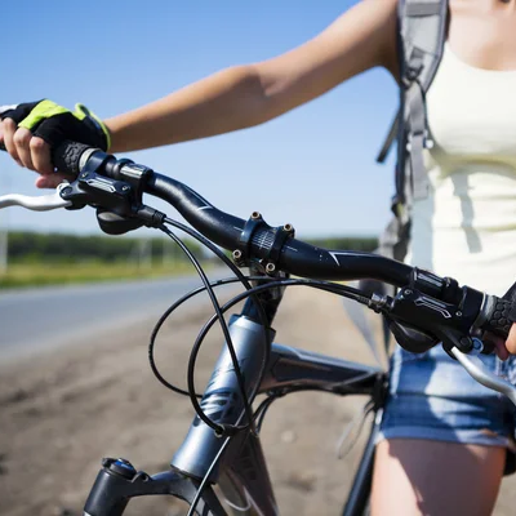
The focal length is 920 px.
**what is distance of the handlebar clamp to the camera
(in cm) Digits only.**
86.5

**From the camera, how far is the brake lever at (498, 387) (cm)? Digits only.**
84.4

**What distance is the handlebar grip at (505, 328) from the camera at (cm)? Digits only.**
86.2

**Which is at less depth: the point at (293, 373) or the point at (53, 145)?**
point at (53, 145)

**closer to camera: the bicycle handlebar or the point at (456, 39)?**
bicycle handlebar

**Compute the depth of the point at (7, 128) in camera coordinates. (in cm) Digits only.**
100.3

**For the log: distance between the bicycle handlebar at (317, 262) and the handlebar grip at (505, 328) (cm)? Digits only.**
18.5

